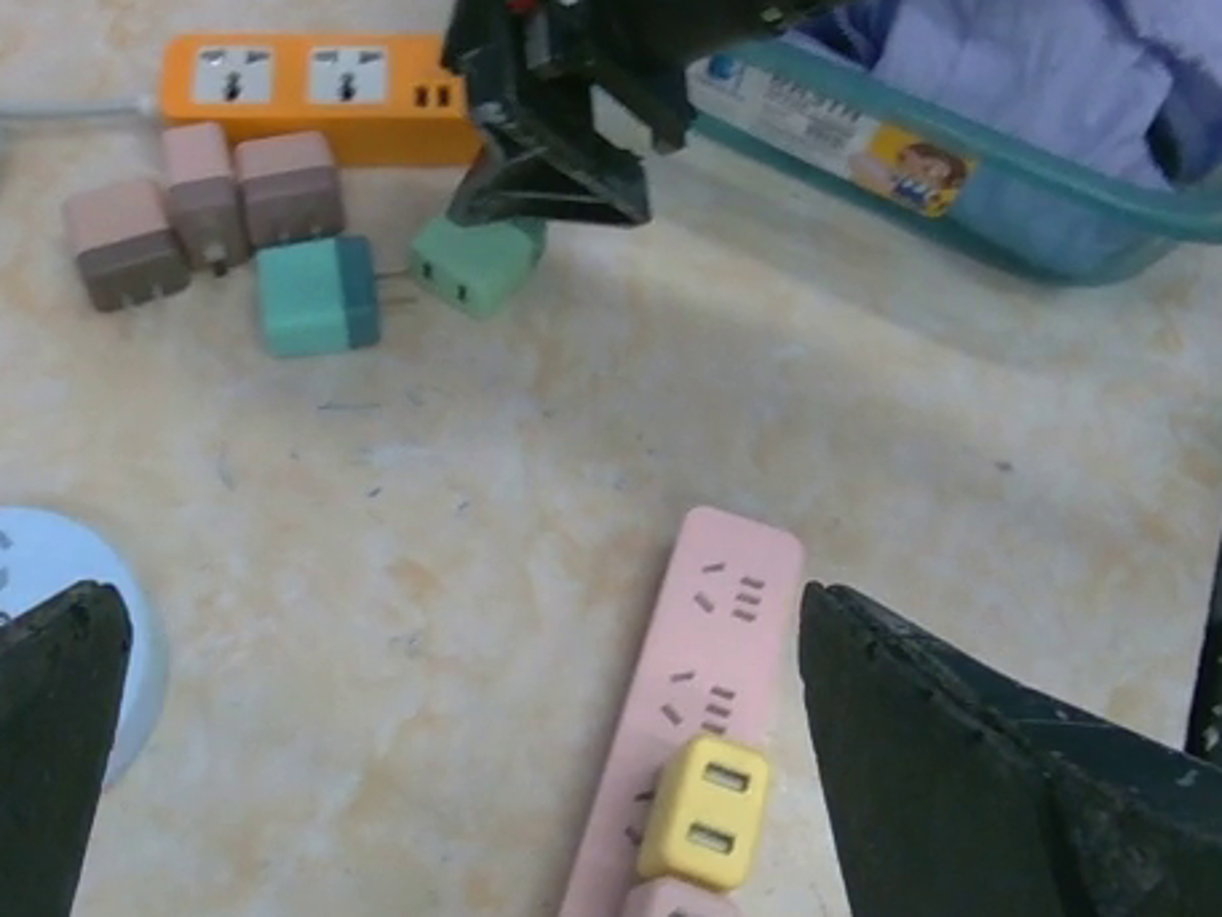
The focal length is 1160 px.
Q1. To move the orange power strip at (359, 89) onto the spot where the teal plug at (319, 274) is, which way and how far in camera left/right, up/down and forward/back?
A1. 1.2 cm left, 8.5 cm down, 3.8 cm back.

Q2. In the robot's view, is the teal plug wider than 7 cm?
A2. Nope.

